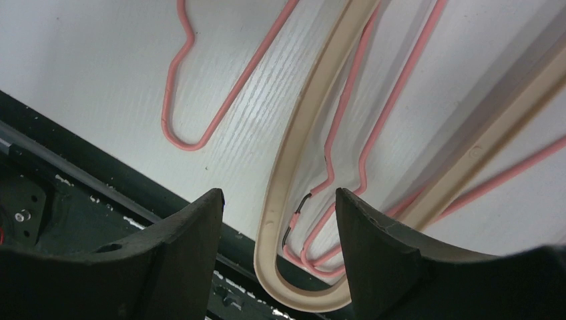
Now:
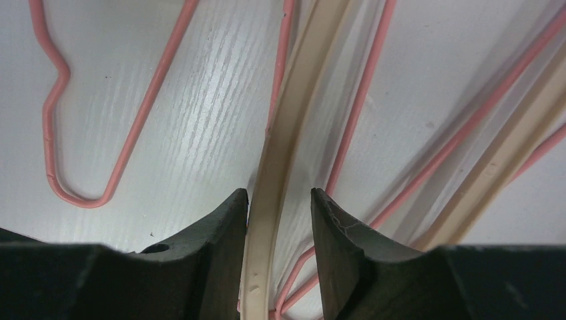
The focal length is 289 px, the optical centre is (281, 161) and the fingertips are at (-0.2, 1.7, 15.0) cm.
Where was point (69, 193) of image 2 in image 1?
[174, 137]
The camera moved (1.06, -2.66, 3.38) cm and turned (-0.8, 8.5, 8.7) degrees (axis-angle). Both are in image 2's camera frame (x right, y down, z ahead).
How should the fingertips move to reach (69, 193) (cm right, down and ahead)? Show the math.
Same point in image 1: (174, 137)
Lens distortion: small
Without the rotation = (174, 137) rotated by (0.8, -8.5, -8.7) degrees = (119, 152)
Disparity in x = 119 - 69 = 50 px
Pixels from centre = 119 - 281 = -162 px
Depth = (focal length * move right - pixels from centre * move ahead) / disparity = (289 * 1.06 - (-162) * 3.38) / 50 = (306.34 - (-547.56)) / 50 = 853.9 / 50 = 17.1 cm
Right of the camera ≈ -12.7 cm
Down from the camera ≈ 2.0 cm
From the fingertips = (right, down, depth) - fingertips = (-12.7, 2.0, 17.1) - (-0.2, 1.7, 15.0) = (-12.5, 0.3, 2.1) cm
Between the fingers? no
